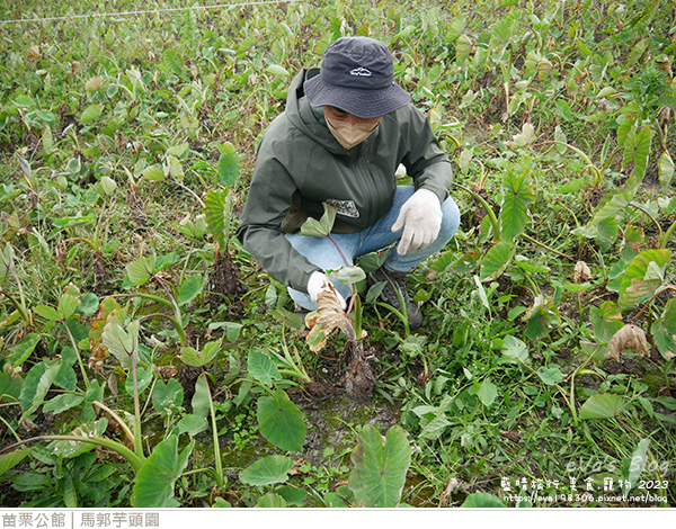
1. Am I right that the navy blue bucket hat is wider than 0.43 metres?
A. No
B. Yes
A
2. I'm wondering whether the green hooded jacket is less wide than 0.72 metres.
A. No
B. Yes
B
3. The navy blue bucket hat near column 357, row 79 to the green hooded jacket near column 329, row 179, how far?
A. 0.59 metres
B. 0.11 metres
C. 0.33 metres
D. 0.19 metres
C
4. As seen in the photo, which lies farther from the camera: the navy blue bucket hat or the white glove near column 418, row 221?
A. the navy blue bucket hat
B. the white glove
B
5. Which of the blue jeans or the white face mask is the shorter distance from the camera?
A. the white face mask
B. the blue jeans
A
